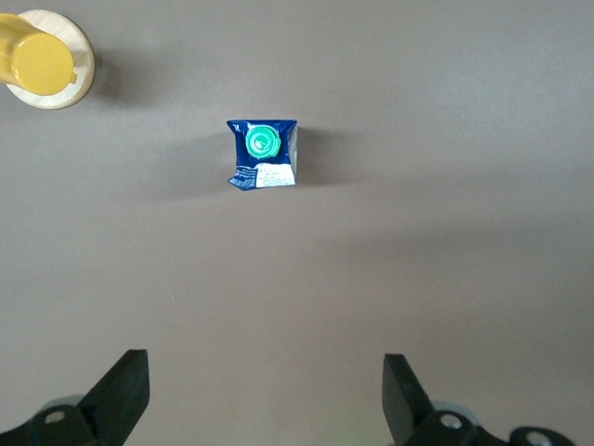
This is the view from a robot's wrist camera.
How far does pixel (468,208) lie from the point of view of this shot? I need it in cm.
61.0
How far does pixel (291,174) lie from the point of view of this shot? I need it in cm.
39.4
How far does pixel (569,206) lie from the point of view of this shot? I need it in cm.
61.2
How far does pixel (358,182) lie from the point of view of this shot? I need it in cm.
59.9
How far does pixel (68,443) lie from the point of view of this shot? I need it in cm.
8.9
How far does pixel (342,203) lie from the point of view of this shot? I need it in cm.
60.5
